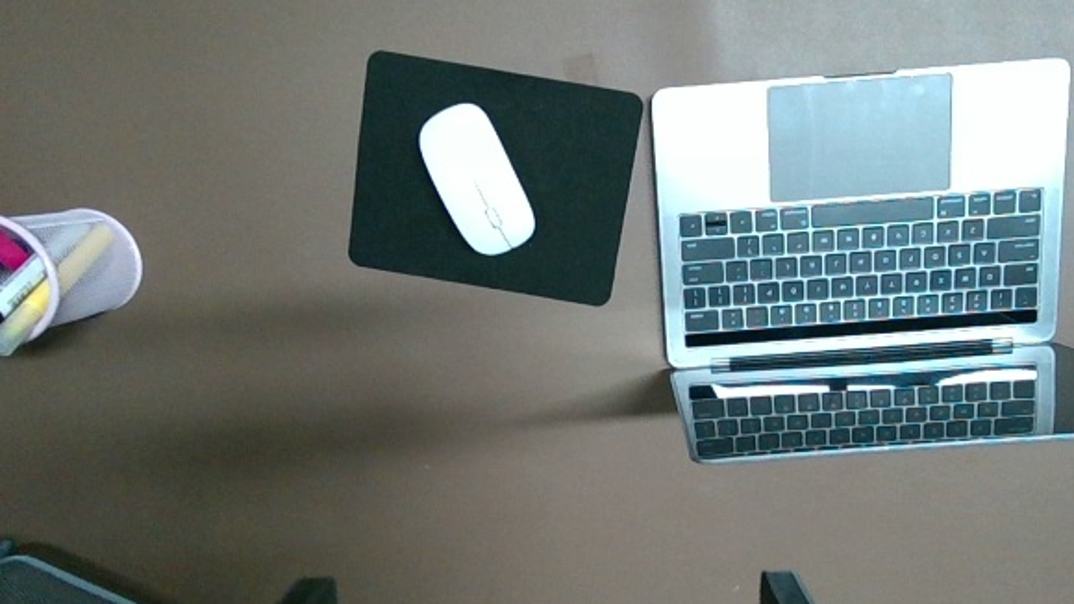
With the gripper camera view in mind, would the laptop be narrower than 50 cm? Yes.
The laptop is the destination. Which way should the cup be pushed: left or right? Right.
